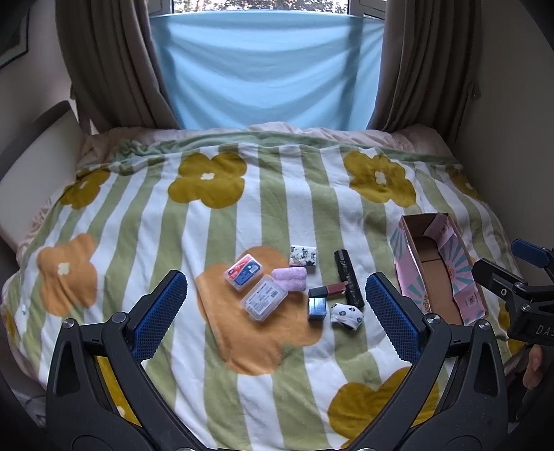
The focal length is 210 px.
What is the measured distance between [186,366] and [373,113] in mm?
1177

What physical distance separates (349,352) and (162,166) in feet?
2.667

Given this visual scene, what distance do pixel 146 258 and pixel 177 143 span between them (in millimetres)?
510

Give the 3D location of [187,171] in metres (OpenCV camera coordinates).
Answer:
(-0.302, -0.140, 0.672)

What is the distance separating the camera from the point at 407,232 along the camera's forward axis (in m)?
0.439

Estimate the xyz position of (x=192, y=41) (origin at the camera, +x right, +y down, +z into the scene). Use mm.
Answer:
(-393, -800, 697)

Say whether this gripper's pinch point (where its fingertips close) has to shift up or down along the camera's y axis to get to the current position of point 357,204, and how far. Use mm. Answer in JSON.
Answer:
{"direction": "up", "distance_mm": 60}

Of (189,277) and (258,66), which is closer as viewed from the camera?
(189,277)

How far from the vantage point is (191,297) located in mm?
409

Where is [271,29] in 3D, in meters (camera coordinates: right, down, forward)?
(-0.024, -0.839, 0.710)

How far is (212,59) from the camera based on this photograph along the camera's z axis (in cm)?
78.6

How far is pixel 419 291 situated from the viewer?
1.179ft

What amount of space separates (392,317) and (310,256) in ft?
1.334

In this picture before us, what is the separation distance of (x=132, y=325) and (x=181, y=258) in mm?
447

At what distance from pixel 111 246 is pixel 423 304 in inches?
30.64

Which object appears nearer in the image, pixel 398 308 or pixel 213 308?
pixel 398 308

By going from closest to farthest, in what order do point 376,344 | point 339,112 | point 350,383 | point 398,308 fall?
point 398,308 → point 350,383 → point 376,344 → point 339,112

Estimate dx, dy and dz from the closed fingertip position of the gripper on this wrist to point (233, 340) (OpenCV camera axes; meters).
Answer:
(-0.085, 0.214, 0.229)

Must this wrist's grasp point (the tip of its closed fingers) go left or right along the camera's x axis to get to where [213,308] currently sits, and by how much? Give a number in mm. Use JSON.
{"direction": "left", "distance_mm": 132}

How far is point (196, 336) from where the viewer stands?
0.355 metres

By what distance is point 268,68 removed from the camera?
859mm

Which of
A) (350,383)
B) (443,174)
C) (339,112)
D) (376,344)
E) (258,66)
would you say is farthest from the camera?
(339,112)

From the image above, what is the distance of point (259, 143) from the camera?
2.420 feet

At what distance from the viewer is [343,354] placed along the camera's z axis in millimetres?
351

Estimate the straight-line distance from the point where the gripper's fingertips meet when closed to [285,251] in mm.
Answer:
382

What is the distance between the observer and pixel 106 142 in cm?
73.4

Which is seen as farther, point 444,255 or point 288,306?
point 444,255
